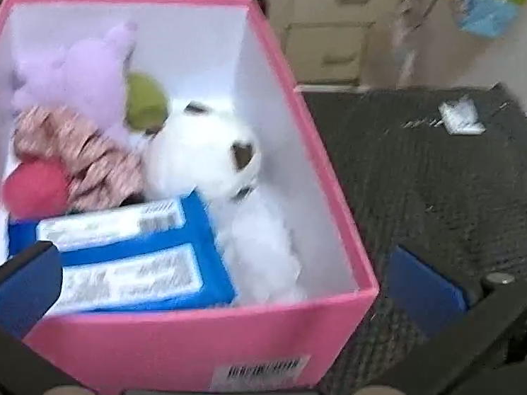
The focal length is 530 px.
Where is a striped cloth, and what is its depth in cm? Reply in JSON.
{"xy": [86, 147], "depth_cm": 33.1}
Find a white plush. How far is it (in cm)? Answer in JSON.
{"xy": [213, 154], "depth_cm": 34.0}
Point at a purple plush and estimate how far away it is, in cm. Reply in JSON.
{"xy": [86, 83], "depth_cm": 40.1}
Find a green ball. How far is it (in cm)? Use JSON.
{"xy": [146, 105], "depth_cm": 42.8}
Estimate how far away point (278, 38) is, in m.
1.352
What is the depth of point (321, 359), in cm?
24.9
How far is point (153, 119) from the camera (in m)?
0.430
